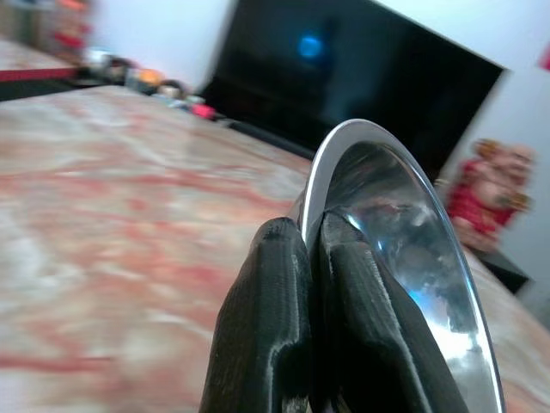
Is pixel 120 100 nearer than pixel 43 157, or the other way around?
pixel 43 157

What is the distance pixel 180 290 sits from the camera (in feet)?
0.991

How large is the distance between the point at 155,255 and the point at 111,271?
0.048m

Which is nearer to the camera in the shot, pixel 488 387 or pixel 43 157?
pixel 488 387

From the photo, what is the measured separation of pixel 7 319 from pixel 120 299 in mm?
70

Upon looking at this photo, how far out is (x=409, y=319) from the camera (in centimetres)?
6.1

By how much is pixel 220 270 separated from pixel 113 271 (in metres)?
0.100

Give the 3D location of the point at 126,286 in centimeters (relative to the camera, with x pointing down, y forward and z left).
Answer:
(6.5, 28.1, 12.2)

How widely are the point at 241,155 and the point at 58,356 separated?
56.5cm

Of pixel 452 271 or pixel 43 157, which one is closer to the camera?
pixel 452 271

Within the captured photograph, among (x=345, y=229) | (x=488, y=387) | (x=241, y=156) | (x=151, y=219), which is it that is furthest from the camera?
(x=241, y=156)

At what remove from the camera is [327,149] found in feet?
0.363

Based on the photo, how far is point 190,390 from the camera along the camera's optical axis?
0.226m

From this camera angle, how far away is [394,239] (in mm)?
203

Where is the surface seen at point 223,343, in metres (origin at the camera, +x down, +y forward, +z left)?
(0.024, 0.061, 0.010)

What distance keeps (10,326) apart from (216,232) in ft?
0.716

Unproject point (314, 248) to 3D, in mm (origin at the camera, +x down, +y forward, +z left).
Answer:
(10, 87, -9)

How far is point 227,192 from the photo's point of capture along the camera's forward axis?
1.705 feet

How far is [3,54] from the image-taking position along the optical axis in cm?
76.4

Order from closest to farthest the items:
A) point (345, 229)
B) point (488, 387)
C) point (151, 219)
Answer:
1. point (345, 229)
2. point (488, 387)
3. point (151, 219)

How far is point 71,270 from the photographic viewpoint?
10.78 inches

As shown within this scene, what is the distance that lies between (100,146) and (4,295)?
11.99 inches

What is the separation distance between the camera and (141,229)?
0.358 meters
